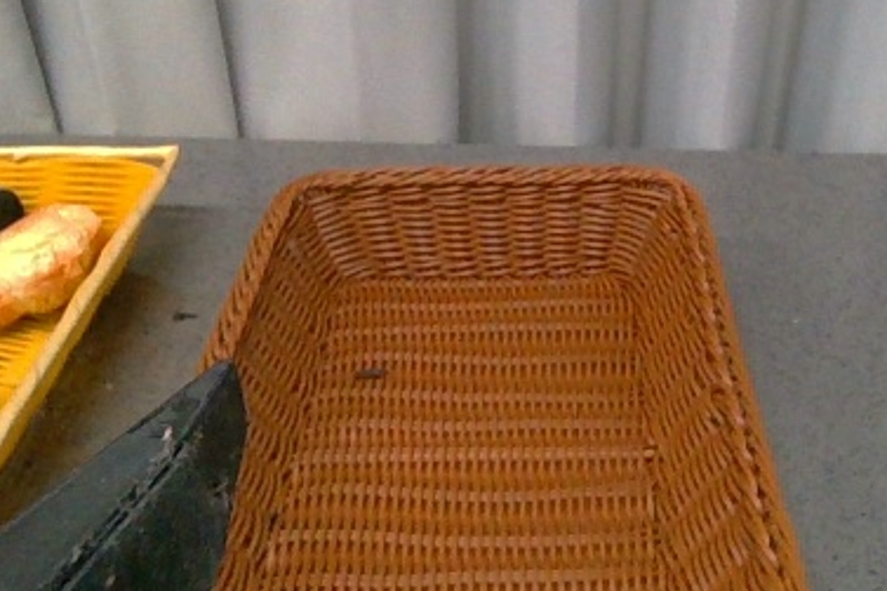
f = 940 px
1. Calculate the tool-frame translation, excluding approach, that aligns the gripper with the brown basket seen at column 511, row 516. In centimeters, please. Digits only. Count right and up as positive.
-1.9, -26.5
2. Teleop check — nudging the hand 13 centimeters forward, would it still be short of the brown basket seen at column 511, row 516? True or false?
True.
